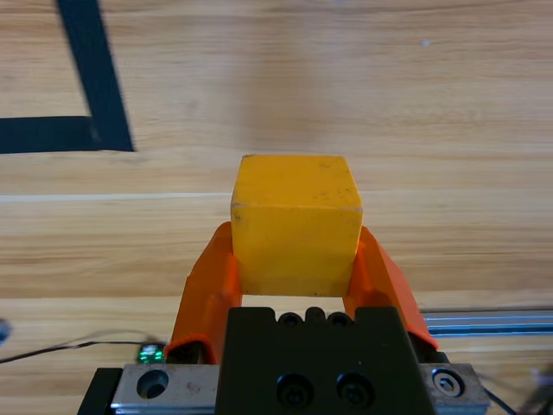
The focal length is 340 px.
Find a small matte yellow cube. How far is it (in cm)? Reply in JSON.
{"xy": [296, 211], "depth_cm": 10.9}
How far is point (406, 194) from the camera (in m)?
0.21
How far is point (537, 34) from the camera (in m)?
0.16
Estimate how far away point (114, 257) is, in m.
0.23
